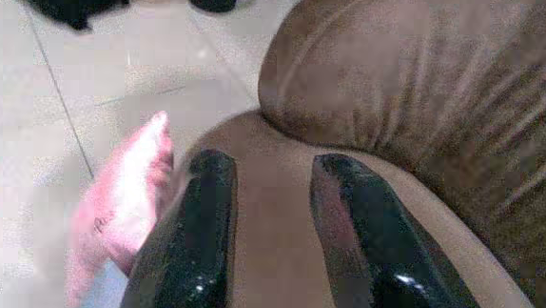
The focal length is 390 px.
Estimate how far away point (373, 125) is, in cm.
64.3
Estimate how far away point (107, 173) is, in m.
0.62
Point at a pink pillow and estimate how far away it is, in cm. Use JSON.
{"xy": [122, 203], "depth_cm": 56.3}
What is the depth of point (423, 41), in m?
0.57
